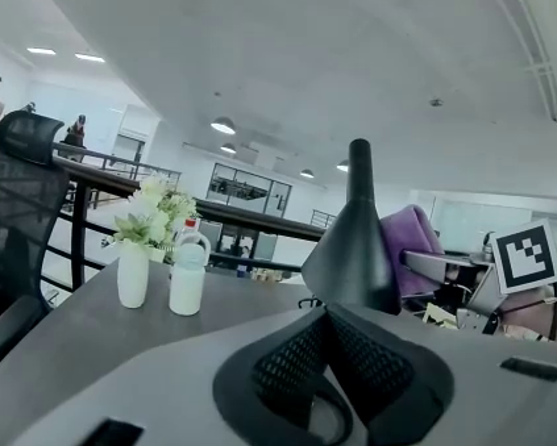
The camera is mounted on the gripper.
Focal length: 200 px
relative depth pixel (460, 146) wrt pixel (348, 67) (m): 0.5
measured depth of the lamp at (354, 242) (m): 0.2
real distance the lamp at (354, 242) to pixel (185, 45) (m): 4.2
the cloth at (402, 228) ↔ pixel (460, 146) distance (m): 5.0
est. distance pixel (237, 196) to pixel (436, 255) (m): 7.2
